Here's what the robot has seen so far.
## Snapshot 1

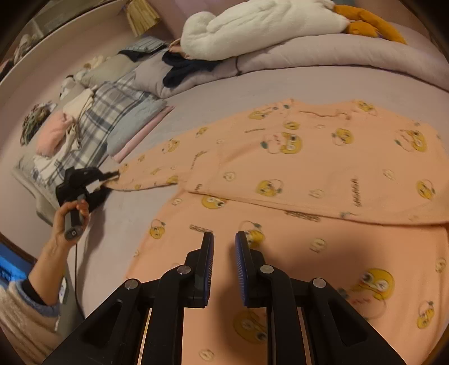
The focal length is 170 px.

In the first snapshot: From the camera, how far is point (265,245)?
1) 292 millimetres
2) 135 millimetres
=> 2
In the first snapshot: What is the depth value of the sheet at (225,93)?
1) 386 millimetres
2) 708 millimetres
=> 1
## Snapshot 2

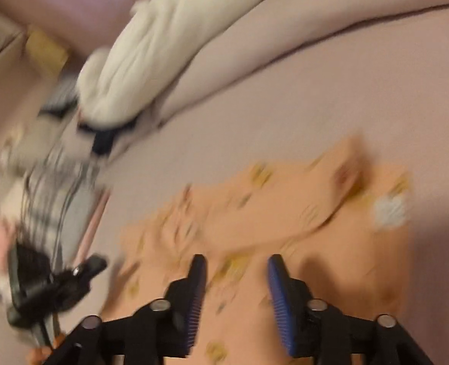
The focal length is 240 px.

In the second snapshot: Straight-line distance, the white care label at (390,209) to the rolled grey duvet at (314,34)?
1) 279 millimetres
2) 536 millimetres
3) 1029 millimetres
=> 1
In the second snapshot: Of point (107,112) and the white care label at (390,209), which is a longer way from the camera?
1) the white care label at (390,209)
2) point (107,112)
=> 2
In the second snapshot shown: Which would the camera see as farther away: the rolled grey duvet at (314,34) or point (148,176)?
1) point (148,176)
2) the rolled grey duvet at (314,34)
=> 1
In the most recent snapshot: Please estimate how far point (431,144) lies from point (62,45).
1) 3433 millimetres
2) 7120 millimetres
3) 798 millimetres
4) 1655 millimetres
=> 4
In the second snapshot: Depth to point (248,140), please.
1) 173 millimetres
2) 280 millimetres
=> 2
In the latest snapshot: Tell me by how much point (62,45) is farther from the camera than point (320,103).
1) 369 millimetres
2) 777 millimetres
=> 2
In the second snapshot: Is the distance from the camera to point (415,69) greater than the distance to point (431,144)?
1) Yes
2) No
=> 1
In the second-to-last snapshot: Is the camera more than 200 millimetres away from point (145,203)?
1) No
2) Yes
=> 2
